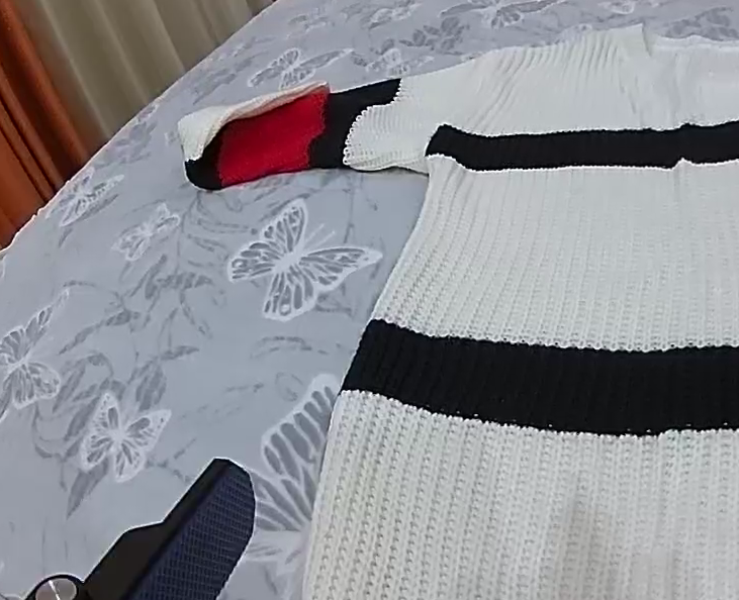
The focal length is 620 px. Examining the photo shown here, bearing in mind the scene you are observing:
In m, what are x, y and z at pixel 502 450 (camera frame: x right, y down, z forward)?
(0.056, 0.066, 0.261)

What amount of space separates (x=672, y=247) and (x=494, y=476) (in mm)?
158

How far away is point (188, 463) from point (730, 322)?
0.931 ft

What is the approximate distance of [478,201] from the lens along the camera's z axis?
38.7cm

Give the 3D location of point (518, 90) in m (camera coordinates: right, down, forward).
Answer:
(0.119, -0.175, 0.485)

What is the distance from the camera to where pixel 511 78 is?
0.500 meters

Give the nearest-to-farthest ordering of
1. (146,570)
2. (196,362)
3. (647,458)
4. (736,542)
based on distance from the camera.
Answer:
(146,570) → (736,542) → (647,458) → (196,362)

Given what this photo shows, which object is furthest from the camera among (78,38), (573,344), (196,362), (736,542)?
(78,38)

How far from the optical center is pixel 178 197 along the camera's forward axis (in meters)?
0.551

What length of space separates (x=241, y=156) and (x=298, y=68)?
0.240 metres

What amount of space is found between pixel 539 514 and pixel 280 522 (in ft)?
0.385

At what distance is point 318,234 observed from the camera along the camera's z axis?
16.94 inches

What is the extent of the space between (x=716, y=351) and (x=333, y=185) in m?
0.310

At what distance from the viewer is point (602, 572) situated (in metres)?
0.206

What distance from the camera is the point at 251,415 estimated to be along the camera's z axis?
33.0 centimetres

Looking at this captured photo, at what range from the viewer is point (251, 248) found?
0.446 m

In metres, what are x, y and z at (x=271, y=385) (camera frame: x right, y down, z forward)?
(-0.055, 0.047, 0.342)

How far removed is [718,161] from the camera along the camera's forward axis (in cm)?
34.1

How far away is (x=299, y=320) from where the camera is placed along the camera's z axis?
1.217ft

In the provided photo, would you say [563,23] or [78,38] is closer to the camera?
[563,23]

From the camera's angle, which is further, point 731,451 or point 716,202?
point 716,202

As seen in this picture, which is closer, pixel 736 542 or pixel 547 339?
pixel 736 542

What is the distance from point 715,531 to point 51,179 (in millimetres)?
1419
